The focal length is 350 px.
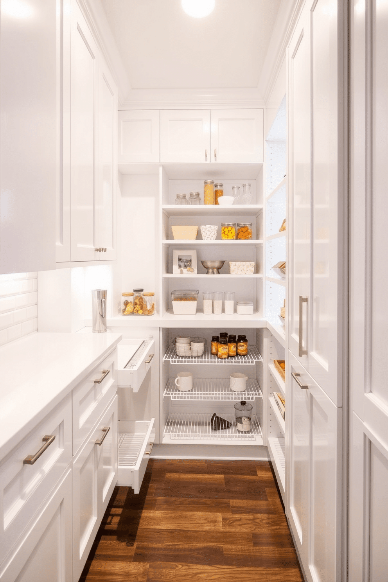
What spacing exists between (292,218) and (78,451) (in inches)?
49.9

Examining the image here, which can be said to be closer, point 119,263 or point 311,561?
point 311,561

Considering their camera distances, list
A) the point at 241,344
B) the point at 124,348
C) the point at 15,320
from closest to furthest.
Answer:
the point at 15,320, the point at 124,348, the point at 241,344

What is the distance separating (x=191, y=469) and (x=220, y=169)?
210cm

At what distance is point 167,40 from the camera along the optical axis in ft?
6.08

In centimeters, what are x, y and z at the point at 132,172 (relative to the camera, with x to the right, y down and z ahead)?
(-47, -90, 265)

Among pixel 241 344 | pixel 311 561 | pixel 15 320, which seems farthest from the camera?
pixel 241 344

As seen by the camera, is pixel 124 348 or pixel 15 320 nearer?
pixel 15 320

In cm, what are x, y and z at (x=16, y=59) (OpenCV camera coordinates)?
(-49, -64, 96)

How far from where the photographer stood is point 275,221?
2.46 m

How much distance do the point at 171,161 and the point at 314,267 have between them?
5.08 feet

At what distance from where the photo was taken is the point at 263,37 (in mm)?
1839

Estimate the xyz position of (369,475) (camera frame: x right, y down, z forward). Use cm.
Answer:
(43, 45, 86)

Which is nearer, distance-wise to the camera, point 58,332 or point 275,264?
point 58,332

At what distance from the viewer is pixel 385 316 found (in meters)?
0.78

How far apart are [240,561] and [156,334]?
1.32m

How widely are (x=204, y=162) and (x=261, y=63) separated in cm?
66

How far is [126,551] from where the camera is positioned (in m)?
1.61

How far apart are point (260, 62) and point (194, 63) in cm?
39

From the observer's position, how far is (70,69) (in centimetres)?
141

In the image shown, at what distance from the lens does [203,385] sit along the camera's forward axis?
2.70 m

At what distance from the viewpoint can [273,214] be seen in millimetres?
2463

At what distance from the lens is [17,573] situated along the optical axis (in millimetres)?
833
